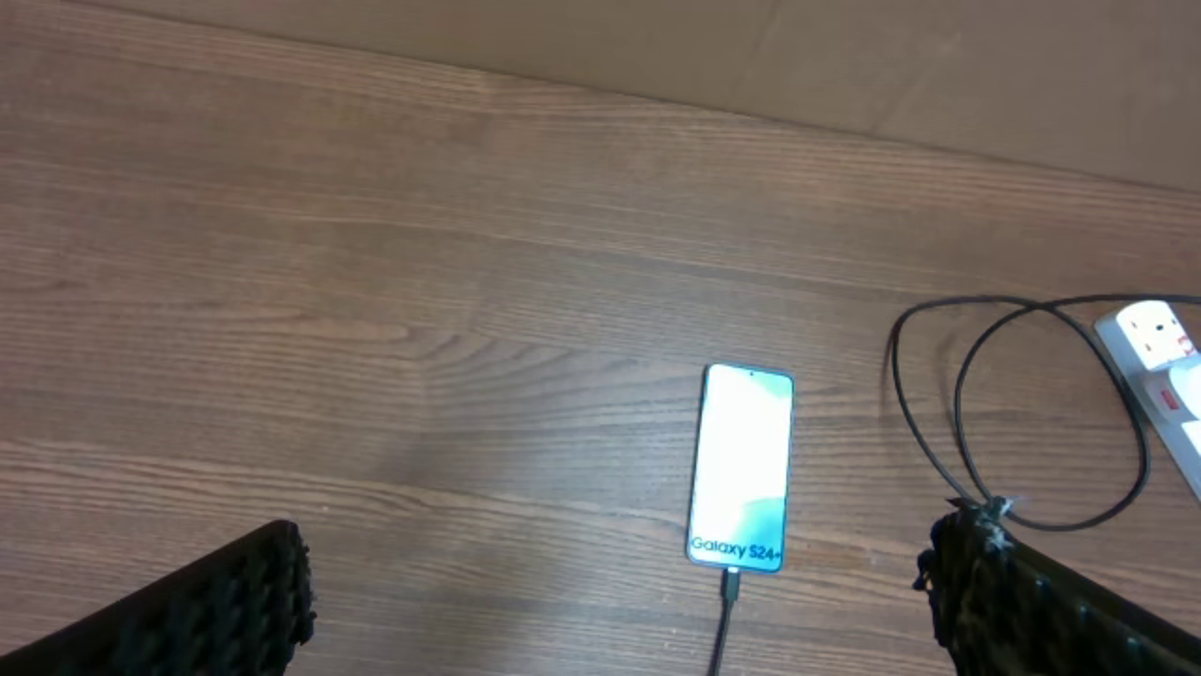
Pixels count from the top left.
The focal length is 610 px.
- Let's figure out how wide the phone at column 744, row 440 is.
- To fit around the phone at column 744, row 440, the fingers should spread 75 mm.
